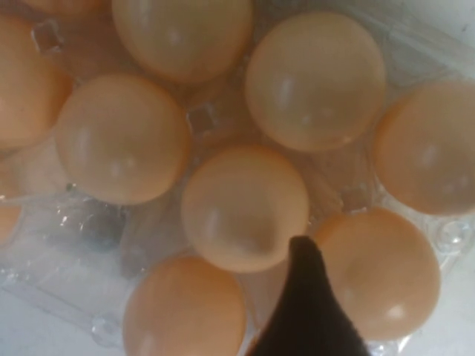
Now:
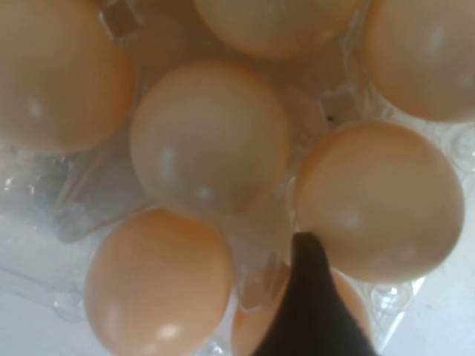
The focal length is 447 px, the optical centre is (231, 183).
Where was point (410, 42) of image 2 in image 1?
[409, 155]
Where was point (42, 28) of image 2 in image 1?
[131, 111]
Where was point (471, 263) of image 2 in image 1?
[446, 333]
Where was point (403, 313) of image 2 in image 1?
out of view
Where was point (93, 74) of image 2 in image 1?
[162, 148]
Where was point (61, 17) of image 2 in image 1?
[145, 103]
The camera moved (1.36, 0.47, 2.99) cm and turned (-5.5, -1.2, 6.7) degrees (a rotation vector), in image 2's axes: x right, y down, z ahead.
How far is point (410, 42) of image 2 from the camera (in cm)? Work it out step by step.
Match in image 1: (409, 155)
Lens distortion: small
With the camera's turn undone = (409, 155) rotated by (5.5, 1.2, -6.7) degrees = (415, 89)
Disparity in y = 89 - 42 = 47 px
Pixels from centre = 89 - 183 = -94 px
Depth = (focal length * move down - pixels from centre * move ahead) / disparity = (447 * 0.47 - (-94) * 2.99) / 47 = (210.09 - (-281.06)) / 47 = 491.15 / 47 = 10.4 cm
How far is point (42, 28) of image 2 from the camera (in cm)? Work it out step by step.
Match in image 1: (131, 111)
Lens distortion: small
With the camera's turn undone = (131, 111) rotated by (5.5, 1.2, -6.7) degrees = (129, 79)
Disparity in x = 129 - 42 = 87 px
Pixels from centre = 129 - 231 = -102 px
Depth = (focal length * move right - pixels from centre * move ahead) / disparity = (447 * 1.36 - (-102) * 2.99) / 87 = (607.92 - (-304.98)) / 87 = 912.9 / 87 = 10.5 cm
